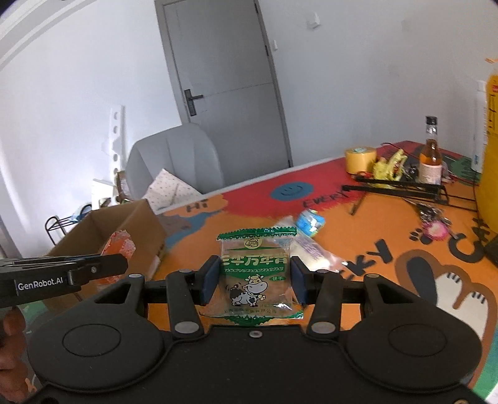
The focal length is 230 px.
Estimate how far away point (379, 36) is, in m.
0.622
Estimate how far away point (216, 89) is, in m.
1.718
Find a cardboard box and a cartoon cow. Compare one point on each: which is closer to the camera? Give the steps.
Cardboard box: at (89, 237), depth ~ 34.8 cm
Cartoon cow: at (249, 293), depth ~ 11.6 cm
Compare the depths: 11.6 < 34.8
Closer to the camera: cartoon cow
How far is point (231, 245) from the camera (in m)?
0.131
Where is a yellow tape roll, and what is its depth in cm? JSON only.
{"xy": [360, 159], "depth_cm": 47.6}
